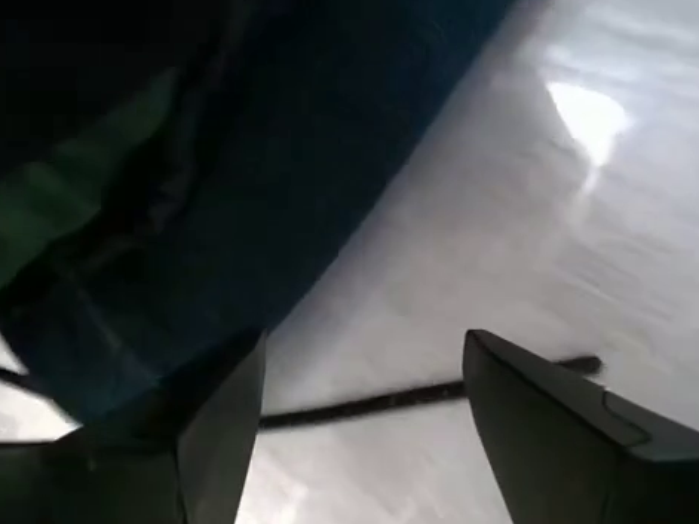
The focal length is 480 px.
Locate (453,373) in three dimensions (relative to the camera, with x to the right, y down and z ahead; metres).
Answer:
(0.025, 0.027, 0.117)

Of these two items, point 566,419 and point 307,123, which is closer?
point 566,419

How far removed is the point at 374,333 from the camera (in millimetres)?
125

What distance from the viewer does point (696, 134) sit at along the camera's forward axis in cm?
10.0

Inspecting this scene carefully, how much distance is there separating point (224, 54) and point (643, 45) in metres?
0.114

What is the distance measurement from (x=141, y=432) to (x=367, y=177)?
9.2cm

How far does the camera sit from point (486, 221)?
0.114 meters

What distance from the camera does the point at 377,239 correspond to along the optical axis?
128 millimetres

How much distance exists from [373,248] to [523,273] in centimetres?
3.8

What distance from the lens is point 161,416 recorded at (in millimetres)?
62

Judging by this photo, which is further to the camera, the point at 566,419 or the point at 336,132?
the point at 336,132

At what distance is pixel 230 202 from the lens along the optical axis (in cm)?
15.2

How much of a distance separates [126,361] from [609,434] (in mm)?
152

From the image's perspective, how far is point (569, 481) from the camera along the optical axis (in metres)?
0.069

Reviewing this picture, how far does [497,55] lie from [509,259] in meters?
0.049

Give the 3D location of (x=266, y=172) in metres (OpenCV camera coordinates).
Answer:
(-0.026, -0.027, 0.146)

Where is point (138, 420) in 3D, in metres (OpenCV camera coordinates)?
(-0.028, 0.021, 0.062)

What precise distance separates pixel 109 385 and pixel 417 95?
0.470 feet

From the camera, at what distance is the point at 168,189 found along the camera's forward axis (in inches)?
6.30

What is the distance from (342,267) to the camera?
0.134 metres
